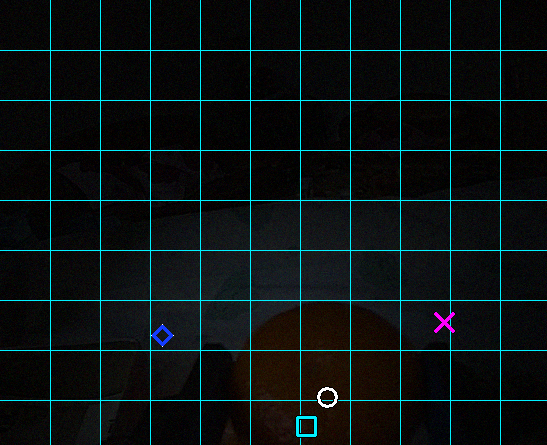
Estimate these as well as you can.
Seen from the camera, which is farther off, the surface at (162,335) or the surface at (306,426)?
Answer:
The surface at (162,335)
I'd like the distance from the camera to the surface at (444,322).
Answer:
35.4 cm
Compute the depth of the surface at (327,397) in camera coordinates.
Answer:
9.5 cm
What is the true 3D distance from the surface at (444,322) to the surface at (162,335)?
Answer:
22.4 cm
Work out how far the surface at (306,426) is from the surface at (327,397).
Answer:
0.7 cm
